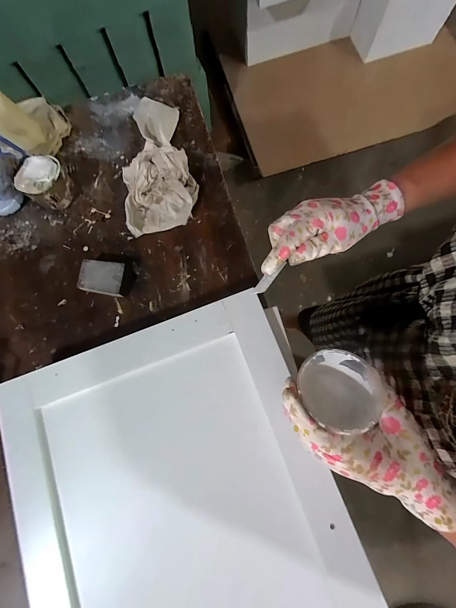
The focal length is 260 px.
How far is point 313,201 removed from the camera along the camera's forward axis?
274mm

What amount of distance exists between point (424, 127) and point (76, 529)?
201.0 cm

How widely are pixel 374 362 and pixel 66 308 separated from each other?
0.499m

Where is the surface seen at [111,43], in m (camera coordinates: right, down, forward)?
(-0.361, -0.809, 0.794)

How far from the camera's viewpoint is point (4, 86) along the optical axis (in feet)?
2.566

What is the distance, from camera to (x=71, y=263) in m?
0.409

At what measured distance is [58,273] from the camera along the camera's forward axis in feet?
1.338

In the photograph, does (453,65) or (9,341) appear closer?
(9,341)

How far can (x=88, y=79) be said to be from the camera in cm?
83.0

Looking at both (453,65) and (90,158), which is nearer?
(90,158)

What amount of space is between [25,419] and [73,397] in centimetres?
6.5

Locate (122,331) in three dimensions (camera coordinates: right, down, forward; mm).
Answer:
(-159, 41, 386)

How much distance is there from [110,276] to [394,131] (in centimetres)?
169.8

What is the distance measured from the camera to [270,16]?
108.0cm

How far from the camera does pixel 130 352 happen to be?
321 mm

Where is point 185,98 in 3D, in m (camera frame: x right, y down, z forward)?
(-0.078, -0.376, 0.467)

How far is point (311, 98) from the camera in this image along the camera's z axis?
1289 mm

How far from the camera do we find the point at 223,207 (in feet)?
1.409

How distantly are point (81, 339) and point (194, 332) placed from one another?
0.191 meters

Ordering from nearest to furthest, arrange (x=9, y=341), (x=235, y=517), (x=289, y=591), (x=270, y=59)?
(x=235, y=517) → (x=9, y=341) → (x=289, y=591) → (x=270, y=59)

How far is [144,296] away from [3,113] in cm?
36.0

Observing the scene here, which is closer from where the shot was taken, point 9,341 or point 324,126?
point 9,341

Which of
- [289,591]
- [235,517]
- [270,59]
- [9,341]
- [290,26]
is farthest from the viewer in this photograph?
[270,59]
